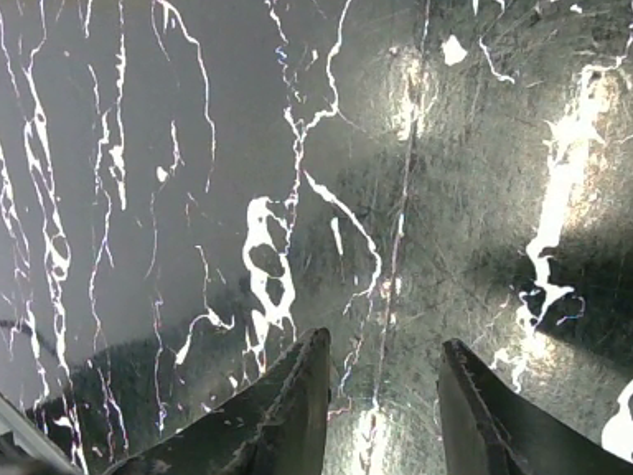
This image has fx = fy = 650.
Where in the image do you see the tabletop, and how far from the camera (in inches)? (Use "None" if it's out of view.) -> (182, 112), 9.3 in
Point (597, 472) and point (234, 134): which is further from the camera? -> Comparing point (597, 472) with point (234, 134), the object at greater depth is point (234, 134).
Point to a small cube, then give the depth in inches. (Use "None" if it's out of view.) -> None
